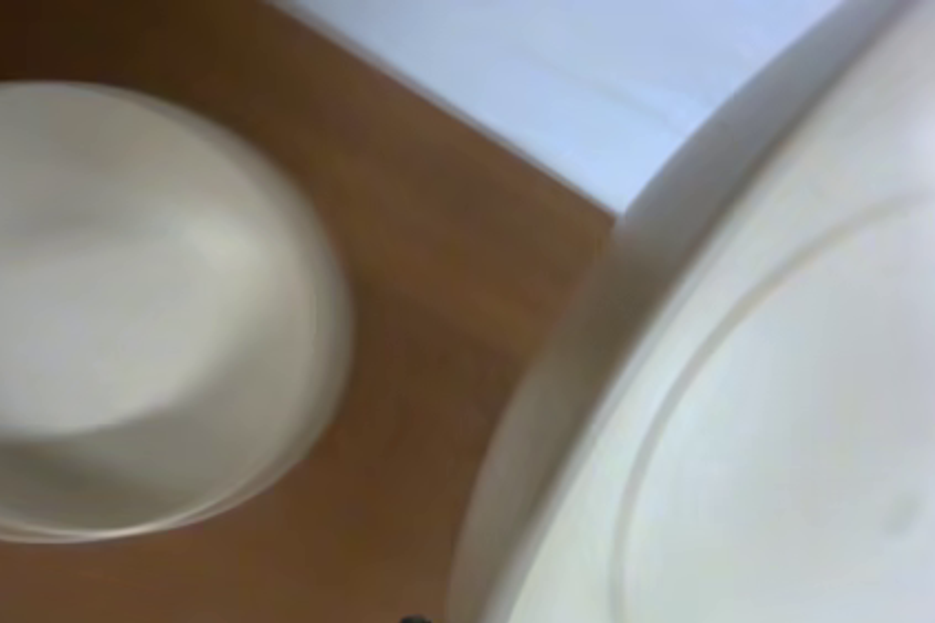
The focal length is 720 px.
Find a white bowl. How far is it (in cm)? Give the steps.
Location: (56, 321)
Edge pixels: (55, 85), (55, 540)
Size in the image = 540 − 85 = 455 px
Actual size ≈ 20.3 cm
Distance = focal length × actual size / size in the image = 720 × 20.3 / 455 = 32.1 cm
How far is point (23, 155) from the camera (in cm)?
32.9
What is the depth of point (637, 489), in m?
0.12
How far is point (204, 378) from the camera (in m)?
0.35
